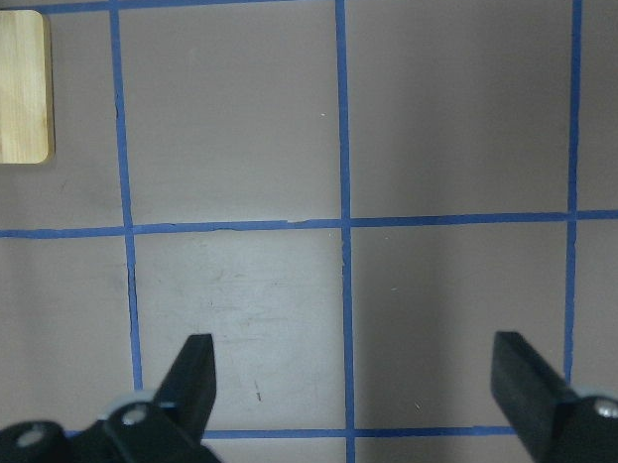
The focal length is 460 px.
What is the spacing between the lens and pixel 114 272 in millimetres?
521

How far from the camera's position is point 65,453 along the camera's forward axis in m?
0.10

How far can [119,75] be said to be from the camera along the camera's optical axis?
49.8 centimetres

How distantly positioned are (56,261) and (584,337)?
0.59 meters

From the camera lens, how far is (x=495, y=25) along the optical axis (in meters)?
0.47

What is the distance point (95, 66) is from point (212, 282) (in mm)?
262

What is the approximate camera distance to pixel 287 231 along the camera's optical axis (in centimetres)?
50.5

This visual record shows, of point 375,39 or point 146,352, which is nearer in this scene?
point 375,39

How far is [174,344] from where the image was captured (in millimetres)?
526

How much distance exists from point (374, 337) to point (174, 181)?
0.911ft

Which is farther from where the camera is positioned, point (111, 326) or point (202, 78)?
point (111, 326)

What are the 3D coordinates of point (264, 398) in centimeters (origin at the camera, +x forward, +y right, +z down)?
(52.7, -5.0, 18.9)

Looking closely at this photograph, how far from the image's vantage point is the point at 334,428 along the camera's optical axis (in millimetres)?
526

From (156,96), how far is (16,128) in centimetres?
15.4

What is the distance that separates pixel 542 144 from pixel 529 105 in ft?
0.14

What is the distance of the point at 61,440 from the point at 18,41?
0.53 metres

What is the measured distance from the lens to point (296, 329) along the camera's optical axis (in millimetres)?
516

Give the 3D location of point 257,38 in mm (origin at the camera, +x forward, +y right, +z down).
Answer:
(486, -54, -202)

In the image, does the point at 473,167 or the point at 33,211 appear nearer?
the point at 473,167

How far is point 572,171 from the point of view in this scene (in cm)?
48.1

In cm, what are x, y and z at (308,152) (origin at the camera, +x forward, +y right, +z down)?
(49.5, -0.1, -8.5)
